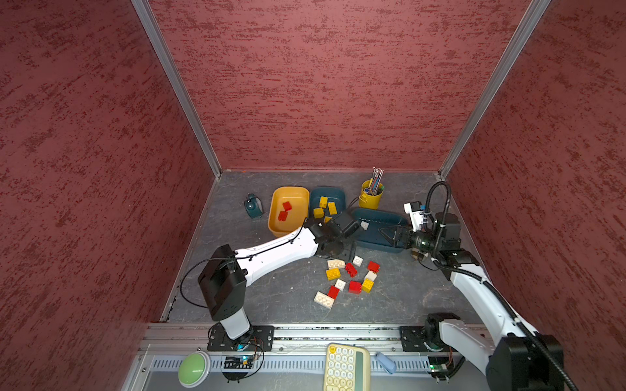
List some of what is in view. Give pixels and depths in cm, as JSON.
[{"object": "red lego", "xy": [354, 287], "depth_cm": 86.1}, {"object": "blue eraser", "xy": [385, 360], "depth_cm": 69.5}, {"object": "pens in cup", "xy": [378, 174], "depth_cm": 101.0}, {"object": "yellow lego", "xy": [334, 273], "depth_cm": 88.9}, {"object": "red lego", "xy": [333, 292], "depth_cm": 84.2}, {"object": "yellow pen cup", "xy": [370, 198], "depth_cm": 101.9}]
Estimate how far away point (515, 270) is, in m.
0.821
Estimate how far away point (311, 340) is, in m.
0.764
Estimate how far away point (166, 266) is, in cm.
86.8
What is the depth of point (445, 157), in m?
1.224
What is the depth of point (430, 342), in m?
0.688
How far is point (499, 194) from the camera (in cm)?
89.8
